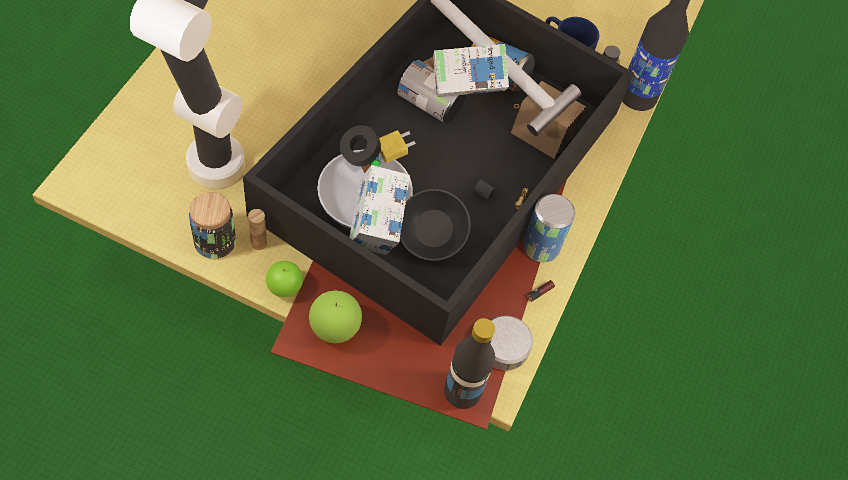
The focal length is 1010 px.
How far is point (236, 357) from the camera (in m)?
2.31
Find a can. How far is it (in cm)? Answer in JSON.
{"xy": [548, 227], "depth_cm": 162.2}
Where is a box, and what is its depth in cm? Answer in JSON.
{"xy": [470, 70], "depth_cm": 172.1}
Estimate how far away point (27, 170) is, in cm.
250.9
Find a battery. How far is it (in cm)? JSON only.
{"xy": [540, 291], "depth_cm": 167.7}
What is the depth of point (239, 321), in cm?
235.8
